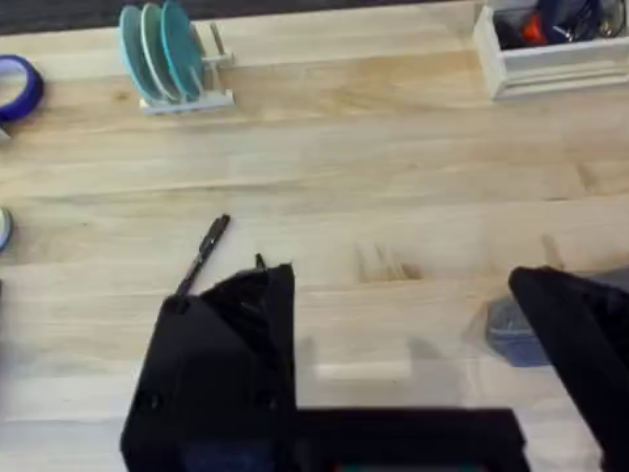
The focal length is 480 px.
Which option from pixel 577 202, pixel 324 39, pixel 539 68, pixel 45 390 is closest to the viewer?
pixel 45 390

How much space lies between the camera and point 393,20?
2.250 ft

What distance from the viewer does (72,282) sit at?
0.57 m

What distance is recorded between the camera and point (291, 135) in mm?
628

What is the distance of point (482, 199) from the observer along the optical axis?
591 millimetres

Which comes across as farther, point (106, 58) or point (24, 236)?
point (106, 58)

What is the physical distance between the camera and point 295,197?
598mm

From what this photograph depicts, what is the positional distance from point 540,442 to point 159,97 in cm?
59.3

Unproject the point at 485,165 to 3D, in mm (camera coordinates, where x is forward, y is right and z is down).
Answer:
(606, 213, -87)

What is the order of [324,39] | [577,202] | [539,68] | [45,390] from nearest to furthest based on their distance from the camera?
[45,390] → [577,202] → [539,68] → [324,39]

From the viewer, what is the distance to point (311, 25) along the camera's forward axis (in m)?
0.69

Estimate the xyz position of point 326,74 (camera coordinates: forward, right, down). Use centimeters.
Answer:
(65.9, 1.7, -22.2)

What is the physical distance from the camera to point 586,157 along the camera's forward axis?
60.6 centimetres

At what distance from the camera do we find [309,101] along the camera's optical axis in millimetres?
645

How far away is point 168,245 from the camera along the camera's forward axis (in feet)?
1.91

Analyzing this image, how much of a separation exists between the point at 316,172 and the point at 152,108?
0.24 meters

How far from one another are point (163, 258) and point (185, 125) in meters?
0.19

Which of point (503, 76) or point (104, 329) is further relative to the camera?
point (503, 76)

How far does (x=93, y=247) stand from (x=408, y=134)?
0.42 m

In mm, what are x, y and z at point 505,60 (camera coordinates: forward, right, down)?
(608, 238, -218)

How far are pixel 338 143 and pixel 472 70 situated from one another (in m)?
0.21

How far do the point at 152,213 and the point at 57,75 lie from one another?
27.0 centimetres

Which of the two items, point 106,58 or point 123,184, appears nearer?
point 123,184
